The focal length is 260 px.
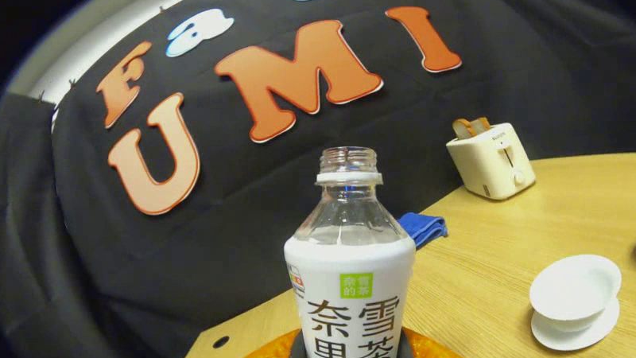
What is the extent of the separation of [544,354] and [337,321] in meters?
0.197

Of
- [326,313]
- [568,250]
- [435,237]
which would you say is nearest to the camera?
[326,313]

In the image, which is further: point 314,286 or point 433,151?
point 433,151

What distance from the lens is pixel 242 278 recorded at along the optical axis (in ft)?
2.011

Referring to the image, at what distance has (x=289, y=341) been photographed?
110 mm

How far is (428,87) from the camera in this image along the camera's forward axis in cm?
65.1

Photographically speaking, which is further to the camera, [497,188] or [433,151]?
[433,151]

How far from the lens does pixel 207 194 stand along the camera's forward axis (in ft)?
2.022

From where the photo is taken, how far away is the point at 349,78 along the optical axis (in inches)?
25.24

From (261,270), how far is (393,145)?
511mm

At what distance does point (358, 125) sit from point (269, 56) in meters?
0.343

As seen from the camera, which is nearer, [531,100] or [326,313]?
[326,313]

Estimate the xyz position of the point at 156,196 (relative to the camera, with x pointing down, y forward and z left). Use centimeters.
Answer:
(3.1, 59.7, 44.6)

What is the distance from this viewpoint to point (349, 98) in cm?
64.3

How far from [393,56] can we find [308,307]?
757 mm

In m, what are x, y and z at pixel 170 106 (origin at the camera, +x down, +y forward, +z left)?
(-0.252, 0.614, 0.422)

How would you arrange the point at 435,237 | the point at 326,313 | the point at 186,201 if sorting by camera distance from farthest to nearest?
the point at 186,201 > the point at 435,237 > the point at 326,313

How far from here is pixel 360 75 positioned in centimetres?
64.2

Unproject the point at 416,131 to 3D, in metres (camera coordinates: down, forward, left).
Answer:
(-0.156, 0.654, -0.266)

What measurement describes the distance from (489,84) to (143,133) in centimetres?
107.4

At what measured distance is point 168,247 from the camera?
0.594 meters

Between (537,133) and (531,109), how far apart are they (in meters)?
0.103

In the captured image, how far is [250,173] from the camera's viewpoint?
2.071 feet
